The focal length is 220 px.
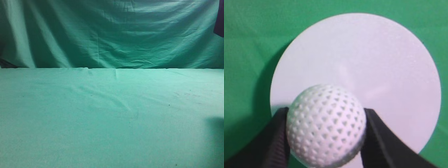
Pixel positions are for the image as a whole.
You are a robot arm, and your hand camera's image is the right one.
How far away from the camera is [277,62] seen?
0.173 metres

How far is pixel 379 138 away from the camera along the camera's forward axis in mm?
91

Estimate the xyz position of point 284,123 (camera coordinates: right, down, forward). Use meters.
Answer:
(-0.023, 0.017, 0.100)

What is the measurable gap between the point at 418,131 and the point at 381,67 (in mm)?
54

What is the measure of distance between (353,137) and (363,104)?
70mm

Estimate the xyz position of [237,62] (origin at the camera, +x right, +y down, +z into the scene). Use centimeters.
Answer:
(-8.0, -1.7, 17.6)

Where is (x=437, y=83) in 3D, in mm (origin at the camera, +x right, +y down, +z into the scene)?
(72, -1, 164)

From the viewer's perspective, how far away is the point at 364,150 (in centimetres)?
10.8

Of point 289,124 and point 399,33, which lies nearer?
point 289,124

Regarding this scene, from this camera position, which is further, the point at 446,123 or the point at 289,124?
the point at 446,123

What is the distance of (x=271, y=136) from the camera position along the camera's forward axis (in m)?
0.088

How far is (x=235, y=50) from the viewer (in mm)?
174

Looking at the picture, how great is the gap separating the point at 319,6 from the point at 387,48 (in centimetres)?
6.0

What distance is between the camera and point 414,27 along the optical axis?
162mm

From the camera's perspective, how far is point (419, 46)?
0.159m

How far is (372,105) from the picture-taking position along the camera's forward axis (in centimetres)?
16.6

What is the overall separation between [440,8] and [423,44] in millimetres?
27

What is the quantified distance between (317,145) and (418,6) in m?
0.123

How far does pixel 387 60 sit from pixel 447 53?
43 millimetres

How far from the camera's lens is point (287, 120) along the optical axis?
103 millimetres
